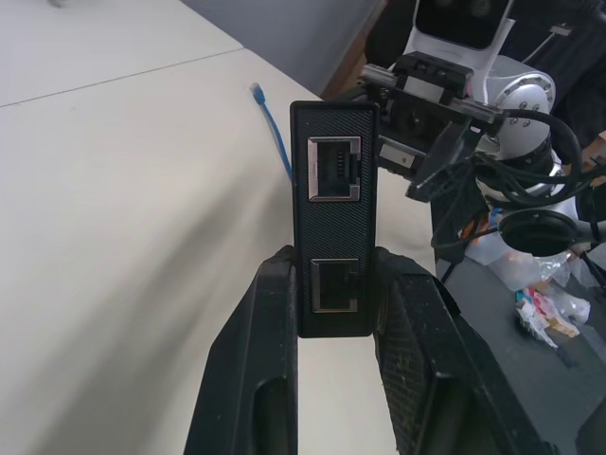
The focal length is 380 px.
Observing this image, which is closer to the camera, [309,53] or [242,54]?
[242,54]

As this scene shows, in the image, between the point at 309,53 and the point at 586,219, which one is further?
the point at 309,53

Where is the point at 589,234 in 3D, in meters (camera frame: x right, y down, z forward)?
(0.265, 0.005, 0.341)

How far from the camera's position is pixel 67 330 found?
0.604 feet

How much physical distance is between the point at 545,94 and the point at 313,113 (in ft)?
0.889

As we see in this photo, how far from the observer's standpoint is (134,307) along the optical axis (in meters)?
0.211

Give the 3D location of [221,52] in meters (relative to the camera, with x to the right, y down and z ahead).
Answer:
(-0.126, -0.270, 0.567)

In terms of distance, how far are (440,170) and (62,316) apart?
0.198m

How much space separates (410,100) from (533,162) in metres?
0.182

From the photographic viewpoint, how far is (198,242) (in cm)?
27.3

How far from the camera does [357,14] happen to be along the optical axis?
0.852 meters

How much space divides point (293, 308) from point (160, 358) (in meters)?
0.157

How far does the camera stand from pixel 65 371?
6.74 inches

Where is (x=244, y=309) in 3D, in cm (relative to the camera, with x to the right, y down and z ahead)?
(-1.1, 1.5, 7.1)

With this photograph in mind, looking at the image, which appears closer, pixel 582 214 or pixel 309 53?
pixel 582 214

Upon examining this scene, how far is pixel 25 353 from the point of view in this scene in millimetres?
168

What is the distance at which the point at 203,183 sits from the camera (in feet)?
1.060

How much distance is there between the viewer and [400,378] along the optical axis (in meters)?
0.070

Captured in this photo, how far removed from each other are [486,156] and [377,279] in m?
0.263

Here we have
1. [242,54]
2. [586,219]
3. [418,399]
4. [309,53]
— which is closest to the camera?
[418,399]

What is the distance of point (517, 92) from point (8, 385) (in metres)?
0.347

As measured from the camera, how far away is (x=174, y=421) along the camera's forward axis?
0.592 ft

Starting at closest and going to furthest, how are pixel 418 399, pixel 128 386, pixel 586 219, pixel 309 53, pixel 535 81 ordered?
pixel 418 399 → pixel 128 386 → pixel 535 81 → pixel 586 219 → pixel 309 53
